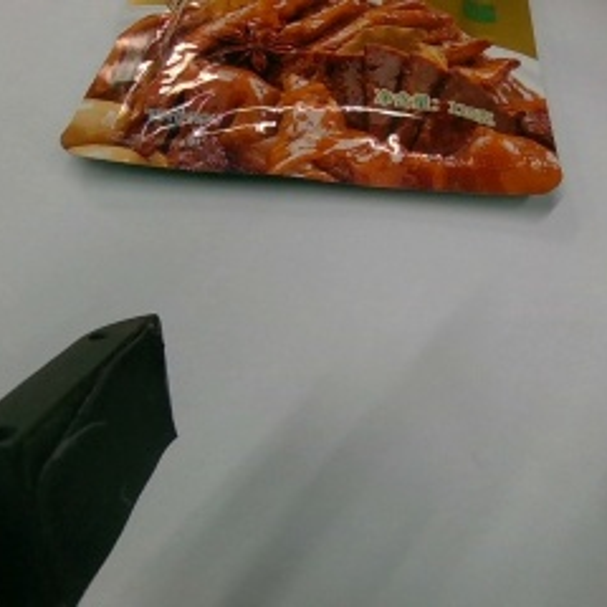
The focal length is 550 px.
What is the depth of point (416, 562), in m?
0.130
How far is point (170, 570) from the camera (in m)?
0.126
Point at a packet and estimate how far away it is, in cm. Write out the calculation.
Location: (342, 92)
Edge pixels: (84, 97), (542, 97)
Apparent size = 542 - 84 = 458 px
True size ≈ 16.3 cm
Depth = focal length · true size / apparent size = 550 · 16.3 / 458 = 19.6 cm
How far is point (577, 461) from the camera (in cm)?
14.3
